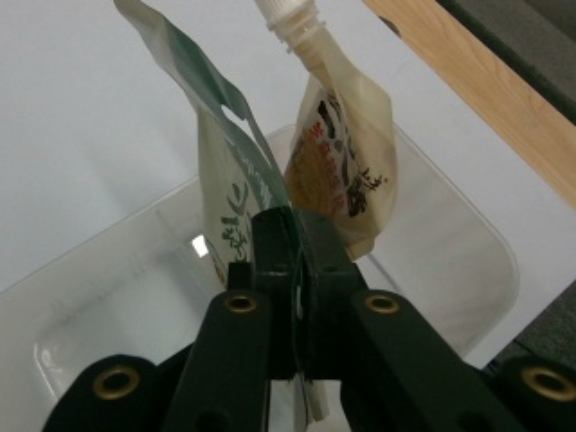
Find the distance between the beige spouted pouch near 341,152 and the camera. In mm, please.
Somewhere near 174 mm.
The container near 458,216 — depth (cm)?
Roughly 20.0 cm.
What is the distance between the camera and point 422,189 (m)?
0.210 m or so.
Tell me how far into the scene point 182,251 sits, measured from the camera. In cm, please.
Close to 24.8 cm.
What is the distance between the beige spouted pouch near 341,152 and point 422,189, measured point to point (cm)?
Approximately 6.0 cm.
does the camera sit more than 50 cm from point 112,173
No.
